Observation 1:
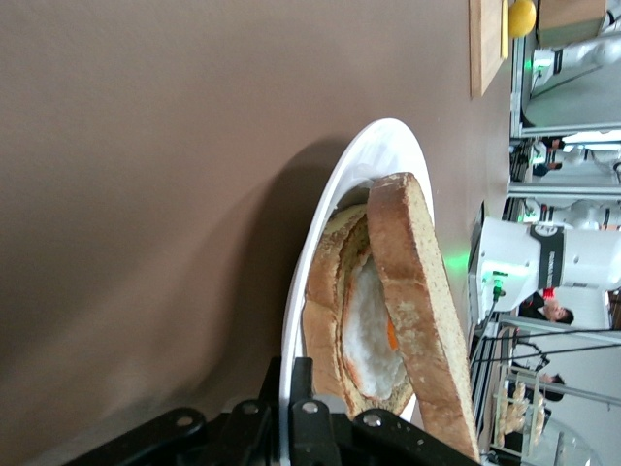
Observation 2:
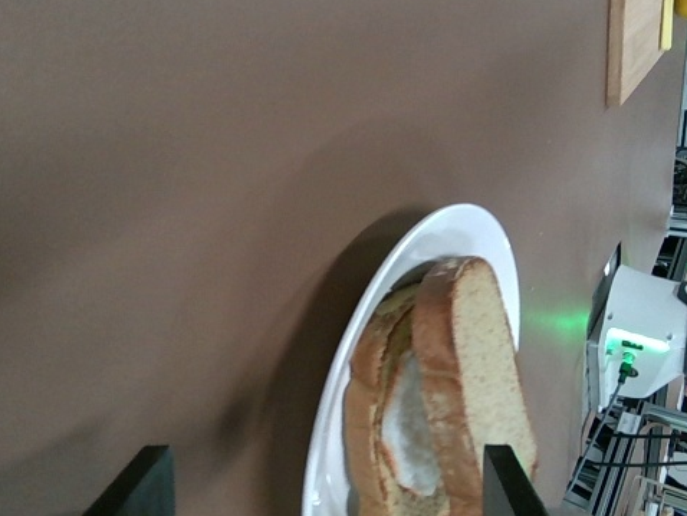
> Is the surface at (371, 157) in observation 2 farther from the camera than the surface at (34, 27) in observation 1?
yep
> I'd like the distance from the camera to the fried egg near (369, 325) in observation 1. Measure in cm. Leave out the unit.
18.0
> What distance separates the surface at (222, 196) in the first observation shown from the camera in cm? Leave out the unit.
14.7
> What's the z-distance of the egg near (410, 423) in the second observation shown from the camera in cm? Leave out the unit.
26.3
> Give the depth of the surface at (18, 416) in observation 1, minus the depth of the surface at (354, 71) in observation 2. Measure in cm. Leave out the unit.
-15.3
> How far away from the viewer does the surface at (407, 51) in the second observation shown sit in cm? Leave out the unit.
27.7
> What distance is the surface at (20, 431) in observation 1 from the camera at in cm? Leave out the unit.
9.4
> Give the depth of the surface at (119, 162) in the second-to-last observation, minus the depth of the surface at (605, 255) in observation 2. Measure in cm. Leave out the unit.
-65.2
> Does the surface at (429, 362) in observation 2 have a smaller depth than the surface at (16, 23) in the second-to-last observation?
nope
